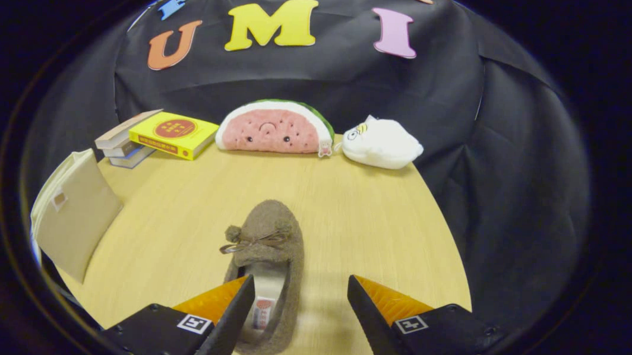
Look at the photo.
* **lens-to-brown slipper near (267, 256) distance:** 16.4 cm.
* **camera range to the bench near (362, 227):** 29.6 cm.
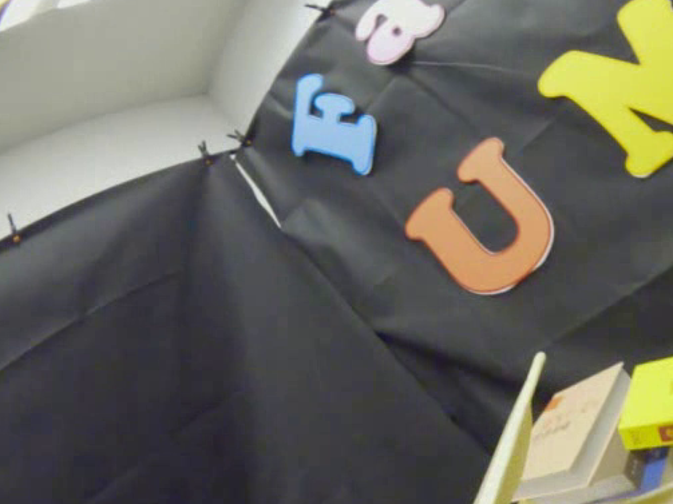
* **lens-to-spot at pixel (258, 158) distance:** 131.7 cm.
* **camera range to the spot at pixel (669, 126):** 56.0 cm.
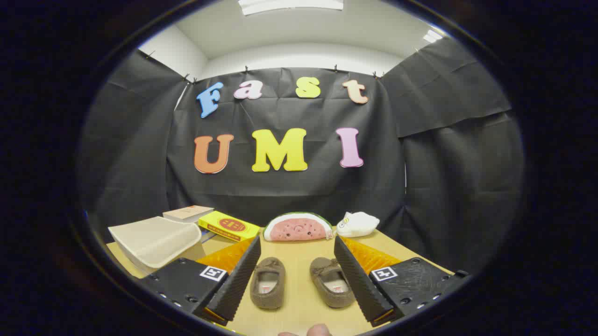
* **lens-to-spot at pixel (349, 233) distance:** 57.5 cm.
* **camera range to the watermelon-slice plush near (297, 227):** 58.7 cm.
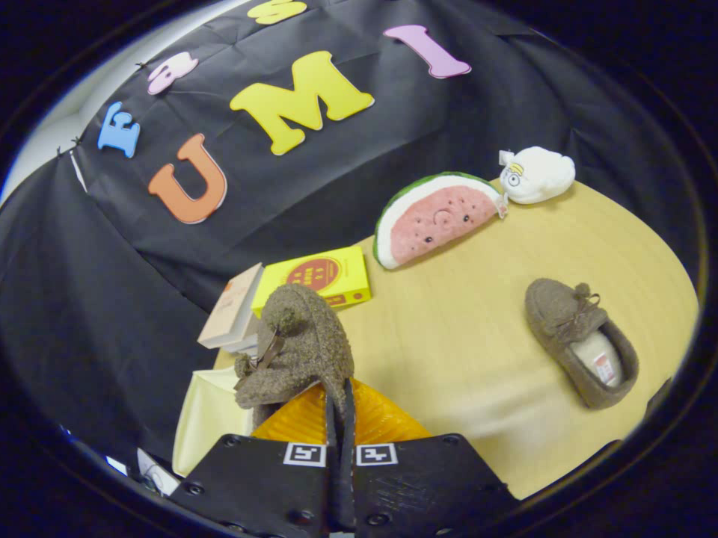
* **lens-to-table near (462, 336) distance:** 32.1 cm.
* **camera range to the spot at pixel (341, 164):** 65.9 cm.
